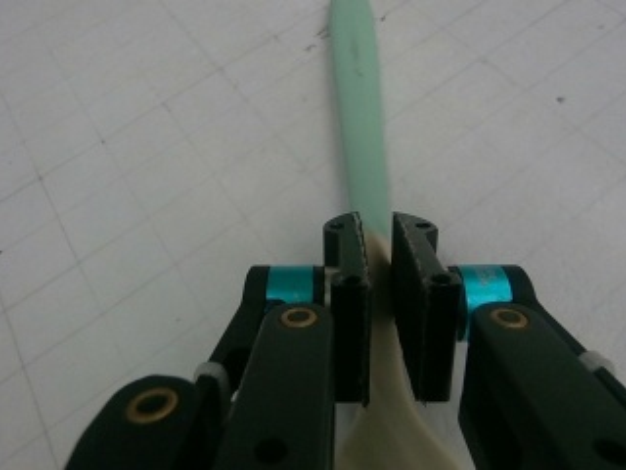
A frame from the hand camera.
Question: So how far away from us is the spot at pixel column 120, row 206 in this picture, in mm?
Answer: about 137 millimetres

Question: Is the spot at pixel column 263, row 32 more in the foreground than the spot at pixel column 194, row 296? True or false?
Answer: false

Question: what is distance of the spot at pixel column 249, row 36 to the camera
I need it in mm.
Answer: about 162 millimetres

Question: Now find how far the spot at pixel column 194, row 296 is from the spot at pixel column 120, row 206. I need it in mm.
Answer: about 42 millimetres

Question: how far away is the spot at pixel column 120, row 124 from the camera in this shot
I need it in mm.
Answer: about 153 millimetres

